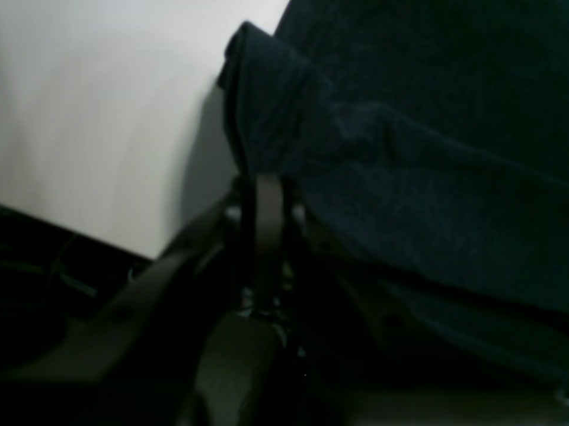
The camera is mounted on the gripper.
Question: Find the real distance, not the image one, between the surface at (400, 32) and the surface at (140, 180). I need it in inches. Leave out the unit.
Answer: 5.3

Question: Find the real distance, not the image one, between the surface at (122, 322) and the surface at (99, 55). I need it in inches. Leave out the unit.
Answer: 4.4

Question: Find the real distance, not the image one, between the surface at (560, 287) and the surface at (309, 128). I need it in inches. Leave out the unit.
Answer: 5.6

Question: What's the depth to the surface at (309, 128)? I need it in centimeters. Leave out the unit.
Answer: 12.9

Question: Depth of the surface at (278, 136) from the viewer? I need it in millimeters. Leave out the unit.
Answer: 126

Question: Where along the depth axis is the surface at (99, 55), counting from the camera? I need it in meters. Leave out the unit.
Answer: 0.121

